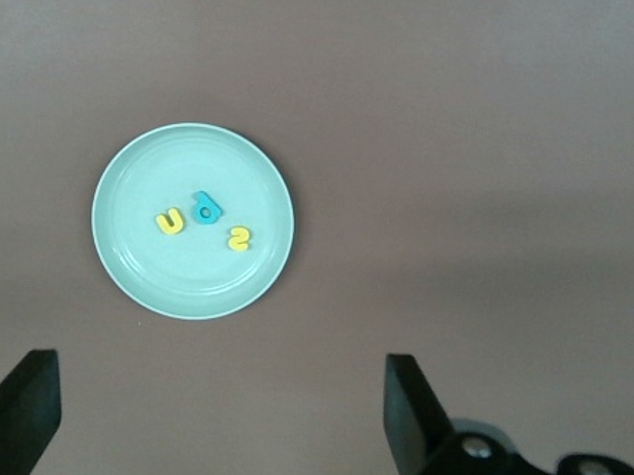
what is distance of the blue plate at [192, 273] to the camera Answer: Roughly 57.1 cm
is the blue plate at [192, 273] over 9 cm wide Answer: Yep
